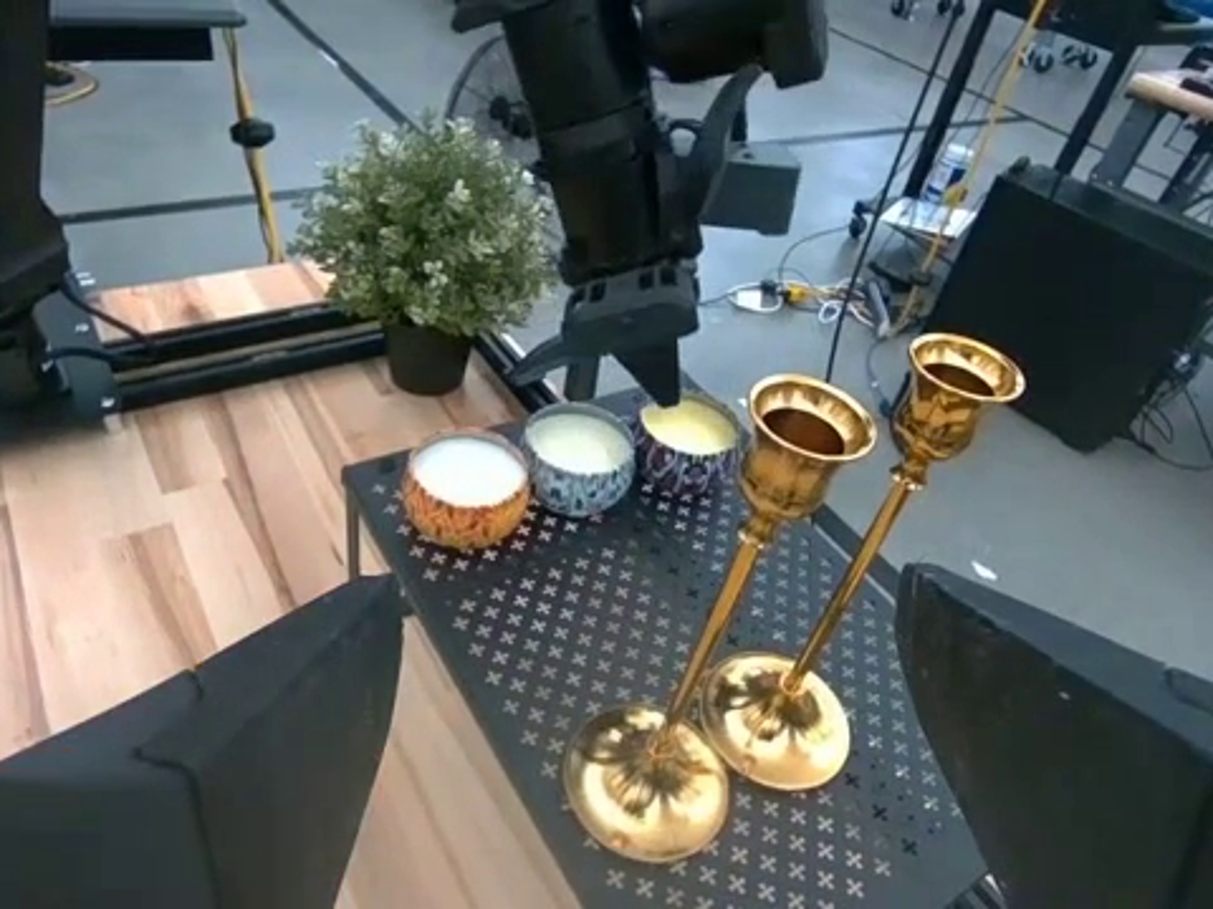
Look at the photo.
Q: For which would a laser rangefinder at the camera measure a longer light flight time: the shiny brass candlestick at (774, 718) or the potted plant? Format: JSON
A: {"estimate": "the potted plant"}
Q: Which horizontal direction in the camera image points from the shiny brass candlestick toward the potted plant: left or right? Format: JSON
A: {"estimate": "left"}
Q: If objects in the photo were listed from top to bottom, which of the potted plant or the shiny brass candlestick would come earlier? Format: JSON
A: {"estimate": "the potted plant"}
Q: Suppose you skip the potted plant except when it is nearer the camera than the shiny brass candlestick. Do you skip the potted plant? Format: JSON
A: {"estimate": "yes"}
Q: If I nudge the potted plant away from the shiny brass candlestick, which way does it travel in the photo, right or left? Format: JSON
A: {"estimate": "left"}
